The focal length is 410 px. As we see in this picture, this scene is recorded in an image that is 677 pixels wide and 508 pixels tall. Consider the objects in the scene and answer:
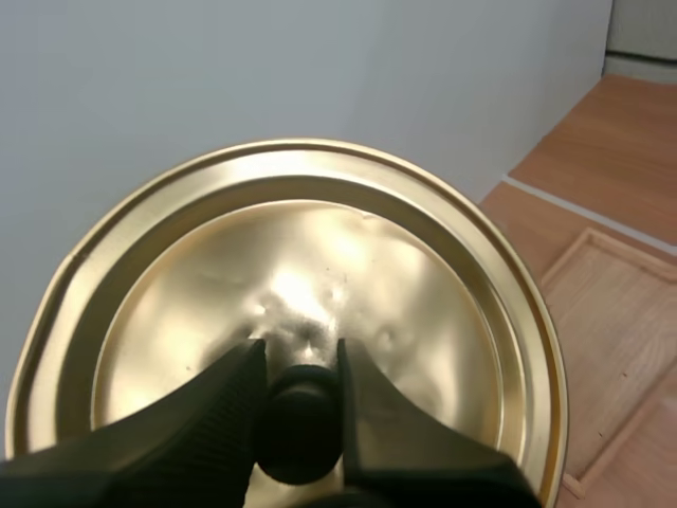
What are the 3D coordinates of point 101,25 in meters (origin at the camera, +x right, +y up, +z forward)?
(-0.141, 0.130, 0.234)

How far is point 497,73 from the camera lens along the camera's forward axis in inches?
19.58

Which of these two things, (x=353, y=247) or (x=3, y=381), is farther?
(x=3, y=381)

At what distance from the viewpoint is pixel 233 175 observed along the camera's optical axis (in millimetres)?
136

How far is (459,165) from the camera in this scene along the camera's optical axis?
543 mm

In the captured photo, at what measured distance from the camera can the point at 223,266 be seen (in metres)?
0.141

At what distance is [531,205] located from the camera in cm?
58.7

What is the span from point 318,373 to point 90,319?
0.250 ft

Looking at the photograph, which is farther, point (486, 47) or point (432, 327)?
point (486, 47)

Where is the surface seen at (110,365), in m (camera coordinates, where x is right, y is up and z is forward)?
(-0.079, -0.038, 0.138)

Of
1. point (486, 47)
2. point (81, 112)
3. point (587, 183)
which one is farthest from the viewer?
point (587, 183)

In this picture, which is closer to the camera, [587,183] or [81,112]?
[81,112]

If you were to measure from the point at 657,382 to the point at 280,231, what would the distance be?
45.0 cm

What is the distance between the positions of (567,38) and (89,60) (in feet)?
1.915

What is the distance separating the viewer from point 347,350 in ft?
0.402

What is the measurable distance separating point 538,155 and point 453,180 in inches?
7.27

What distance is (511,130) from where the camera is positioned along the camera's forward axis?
582 millimetres

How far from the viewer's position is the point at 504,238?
0.441ft

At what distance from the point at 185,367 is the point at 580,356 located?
1.465 ft

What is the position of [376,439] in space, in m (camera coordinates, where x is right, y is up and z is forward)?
(0.005, -0.031, 0.068)

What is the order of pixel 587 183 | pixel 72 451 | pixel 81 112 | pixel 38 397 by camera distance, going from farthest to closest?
pixel 587 183 → pixel 81 112 → pixel 38 397 → pixel 72 451

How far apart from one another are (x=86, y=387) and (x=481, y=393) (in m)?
0.132

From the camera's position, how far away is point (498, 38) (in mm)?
465
